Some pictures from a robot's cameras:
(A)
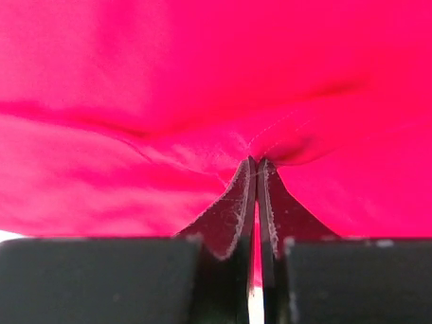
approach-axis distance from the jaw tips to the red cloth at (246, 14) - 86 millimeters
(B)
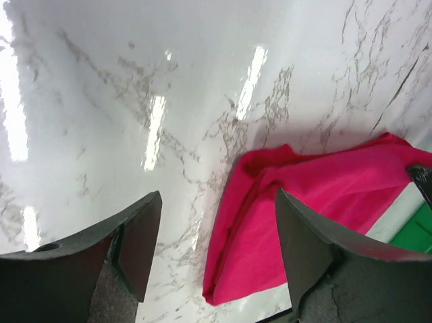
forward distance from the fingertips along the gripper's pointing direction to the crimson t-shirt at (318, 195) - 34 millimeters
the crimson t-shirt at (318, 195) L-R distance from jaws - right by 81 millimeters
